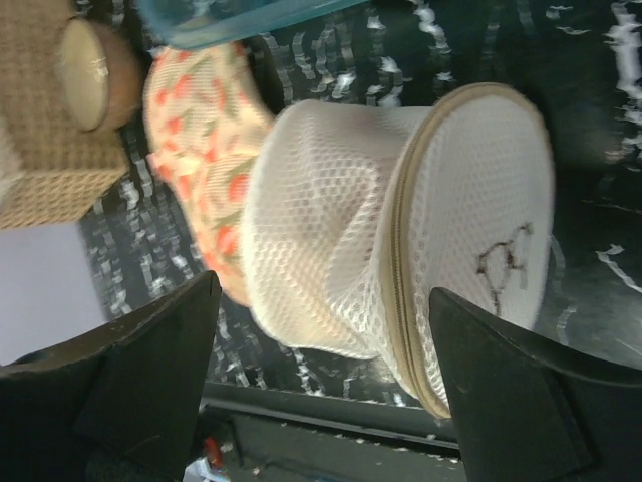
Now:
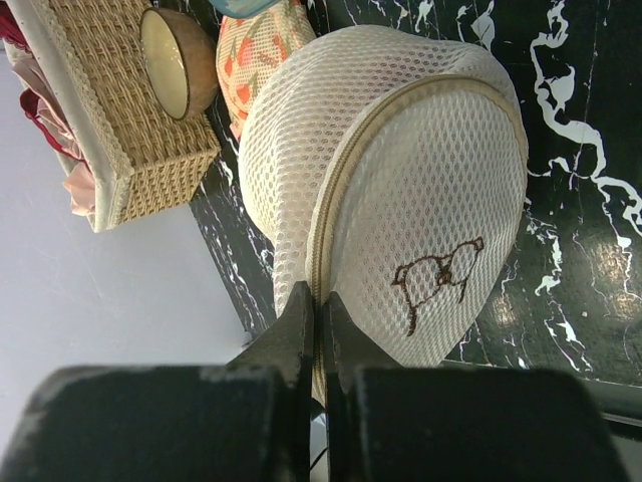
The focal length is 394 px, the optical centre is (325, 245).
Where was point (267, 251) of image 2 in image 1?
[161, 282]
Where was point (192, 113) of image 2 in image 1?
[103, 129]
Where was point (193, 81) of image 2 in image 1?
[111, 97]
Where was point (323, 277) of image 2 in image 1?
moved
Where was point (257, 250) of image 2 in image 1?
[150, 279]
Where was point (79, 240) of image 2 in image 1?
out of view
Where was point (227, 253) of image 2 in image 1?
[114, 279]
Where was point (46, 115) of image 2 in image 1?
out of view
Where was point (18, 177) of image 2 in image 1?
out of view
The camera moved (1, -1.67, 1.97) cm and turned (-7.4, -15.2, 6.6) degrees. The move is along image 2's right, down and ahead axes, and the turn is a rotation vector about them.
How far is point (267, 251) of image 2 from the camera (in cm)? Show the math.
Same point in image 1: (161, 282)
Lens distortion: small
Corrected for the turn = (161, 282) rotated by (7.4, 15.2, -6.6) degrees = (276, 242)
Shift in x = 276 - 267 = 9 px, too small to triangulate
Estimated depth ≈ 60.7 cm
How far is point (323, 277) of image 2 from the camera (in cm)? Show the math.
Same point in image 1: it moved, so can't triangulate
Estimated depth ≈ 13.1 cm
